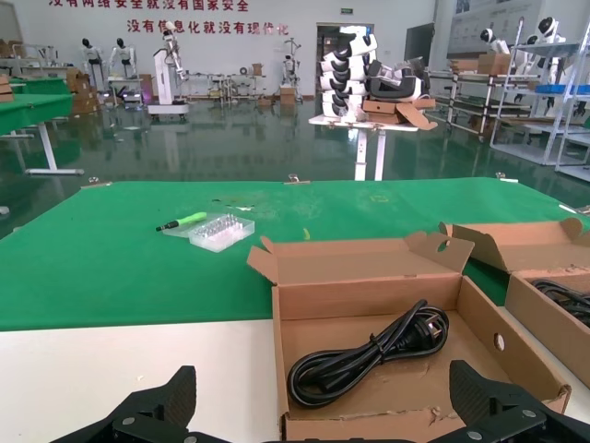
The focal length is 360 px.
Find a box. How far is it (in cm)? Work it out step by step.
Pixel: (492, 64)
Endpoints: (477, 64), (509, 64)
Span in the image = 509 - 477 = 32 px
Actual span ≈ 36.8 cm
Distance = focal length * actual span / span in the image = 360 * 36.8 / 32 = 414.0 cm
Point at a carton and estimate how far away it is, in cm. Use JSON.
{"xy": [549, 249], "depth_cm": 61.6}
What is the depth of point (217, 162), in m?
3.600
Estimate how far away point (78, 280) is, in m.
0.553
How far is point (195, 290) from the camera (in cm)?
53.2
